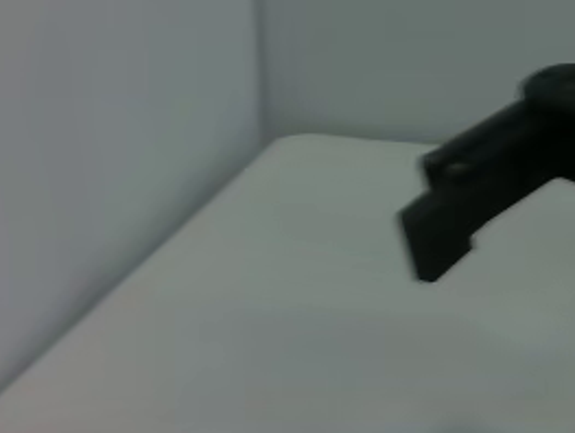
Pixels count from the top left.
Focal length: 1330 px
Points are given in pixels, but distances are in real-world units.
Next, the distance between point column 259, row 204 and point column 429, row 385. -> 24.1 cm
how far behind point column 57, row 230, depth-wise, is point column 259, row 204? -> 15.0 cm
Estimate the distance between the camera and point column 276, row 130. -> 96.3 cm
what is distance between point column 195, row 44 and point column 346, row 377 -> 27.7 cm
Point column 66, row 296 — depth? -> 70.5 cm
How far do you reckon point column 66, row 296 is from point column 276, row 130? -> 29.8 cm
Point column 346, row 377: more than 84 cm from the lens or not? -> no
